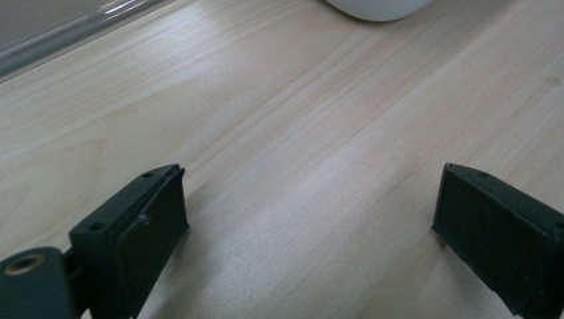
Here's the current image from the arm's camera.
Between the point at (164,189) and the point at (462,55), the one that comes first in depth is the point at (164,189).
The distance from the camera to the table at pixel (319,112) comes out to 5 in.
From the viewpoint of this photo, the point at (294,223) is 4 in away.
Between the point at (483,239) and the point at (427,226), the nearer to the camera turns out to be the point at (483,239).
